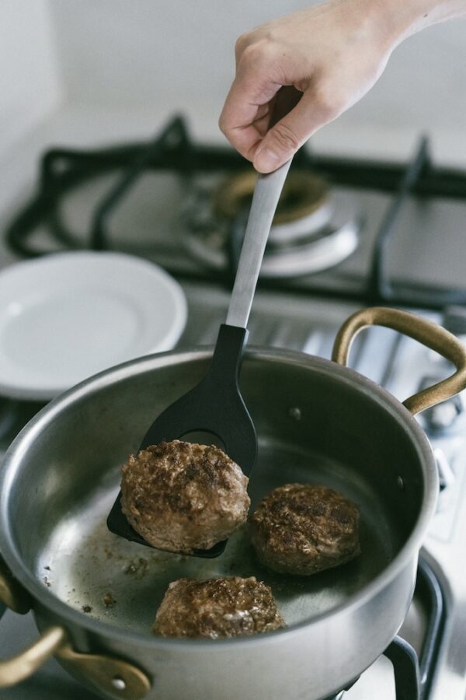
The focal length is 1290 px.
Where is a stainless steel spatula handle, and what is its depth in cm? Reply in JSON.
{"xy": [255, 243], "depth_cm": 73.6}
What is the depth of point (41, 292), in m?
0.98
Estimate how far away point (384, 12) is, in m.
0.74
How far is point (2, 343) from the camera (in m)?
0.93
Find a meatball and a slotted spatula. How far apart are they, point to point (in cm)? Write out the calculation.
Meatball: pixel (183, 495), depth ≈ 67.8 cm
Slotted spatula: pixel (225, 365), depth ≈ 73.5 cm
Gap in the image plane ≈ 7.0 cm
Depth gap = 73.5 − 67.8 = 5.7 cm
Total distance = √(gap in the image plane² + depth gap²) = √(7.0² + 5.7²) = 9.0 cm
